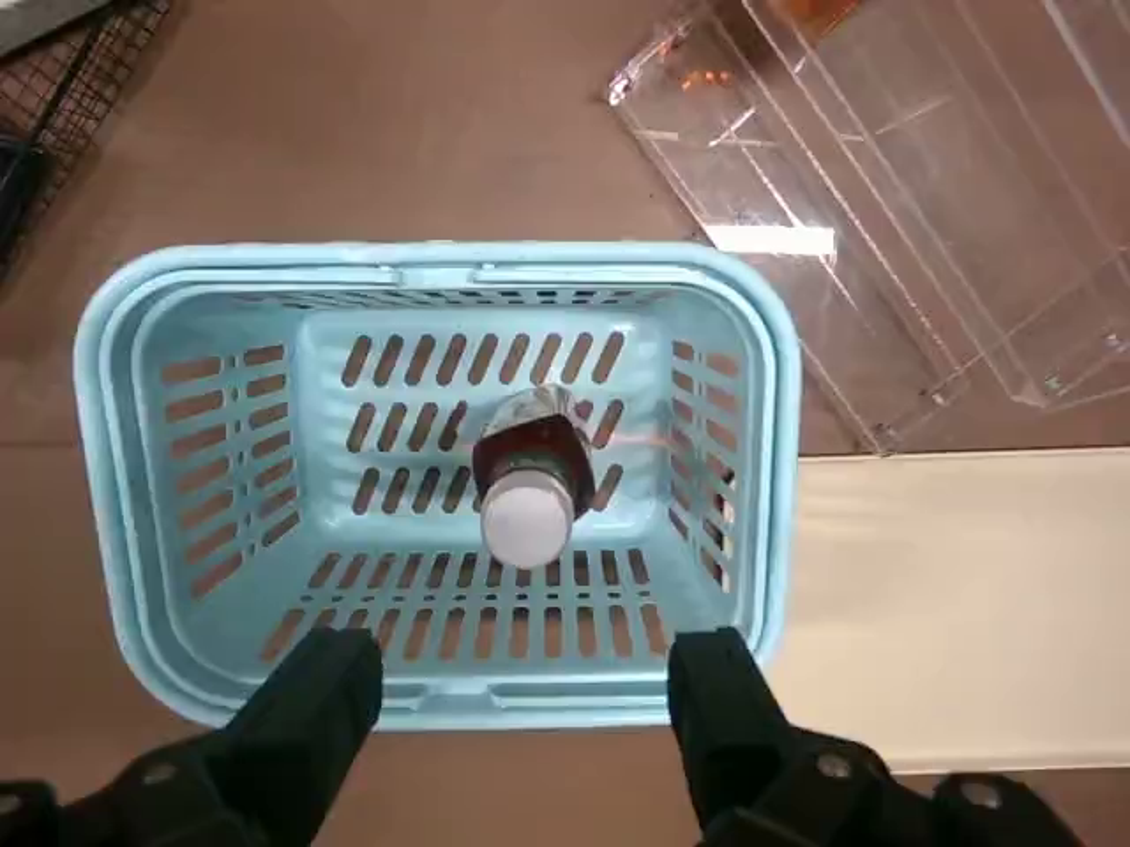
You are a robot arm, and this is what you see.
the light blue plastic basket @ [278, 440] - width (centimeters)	31.9
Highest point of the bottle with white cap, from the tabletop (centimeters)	20.4
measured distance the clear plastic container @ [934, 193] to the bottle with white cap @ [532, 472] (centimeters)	35.8
